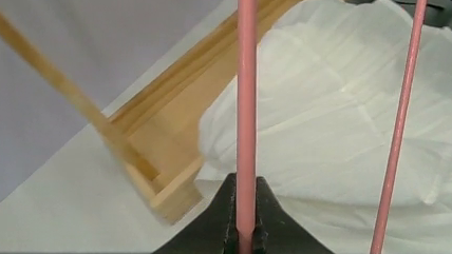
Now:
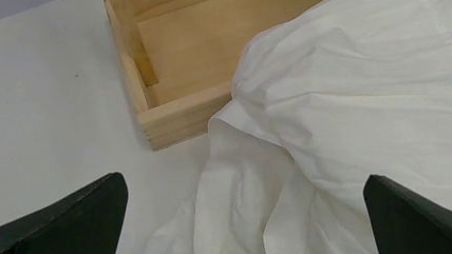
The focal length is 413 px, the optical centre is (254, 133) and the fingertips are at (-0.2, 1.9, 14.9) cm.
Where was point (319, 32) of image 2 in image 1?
[237, 95]
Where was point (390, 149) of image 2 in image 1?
[302, 150]
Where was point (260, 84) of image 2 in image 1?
[212, 145]
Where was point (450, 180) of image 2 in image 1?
[348, 154]
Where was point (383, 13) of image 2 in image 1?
[276, 63]
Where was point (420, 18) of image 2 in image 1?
[301, 57]
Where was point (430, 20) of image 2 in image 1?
[307, 55]
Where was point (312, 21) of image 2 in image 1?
[231, 89]
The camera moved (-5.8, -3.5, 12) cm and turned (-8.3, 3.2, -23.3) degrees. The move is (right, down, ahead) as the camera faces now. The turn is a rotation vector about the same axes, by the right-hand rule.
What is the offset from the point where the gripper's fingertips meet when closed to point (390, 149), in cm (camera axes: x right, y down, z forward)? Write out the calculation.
Match in image 1: (302, 150)
Lens distortion: small
Corrected for the turn = (302, 150) rotated by (8.3, -3.2, 23.3) degrees = (281, 105)
Disparity in x = 281 - 390 = -109 px
Pixels from centre = 281 - 254 = 27 px
Depth = (focal length * move right - pixels from centre * move ahead) / disparity = (413 * (-5.8) - 27 * 12) / (-109) = (-2395.4 - 324) / (-109) = -2719.4 / (-109) = 24.9 cm
Right of the camera = (x - centre x) * depth / focal length = (390 - 254) * 24.9 / 413 = 8.2 cm
Down from the camera = (y - centre y) * depth / focal length = (149 - 133) * 24.9 / 413 = 1.0 cm
From the fingertips = (right, down, depth) - fingertips = (8.2, 1.0, 24.9) - (-0.2, 1.9, 14.9) = (8.4, -0.9, 10.0) cm
Between the fingers? no
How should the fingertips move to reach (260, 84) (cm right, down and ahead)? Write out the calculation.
Match in image 1: (212, 145)
Lens distortion: small
Corrected for the turn = (212, 145) rotated by (8.3, -3.2, 23.3) degrees = (199, 64)
Disparity in x = 199 - 260 = -61 px
Pixels from centre = 199 - 254 = -55 px
Depth = (focal length * move right - pixels from centre * move ahead) / disparity = (413 * (-5.8) - (-55) * 12) / (-61) = (-2395.4 - (-660)) / (-61) = -1735.4 / (-61) = 28.4 cm
Right of the camera = (x - centre x) * depth / focal length = (260 - 254) * 28.4 / 413 = 0.4 cm
Down from the camera = (y - centre y) * depth / focal length = (84 - 133) * 28.4 / 413 = -3.4 cm
From the fingertips = (right, down, depth) - fingertips = (0.4, -3.4, 28.4) - (-0.2, 1.9, 14.9) = (0.6, -5.3, 13.5) cm
Between the fingers? no
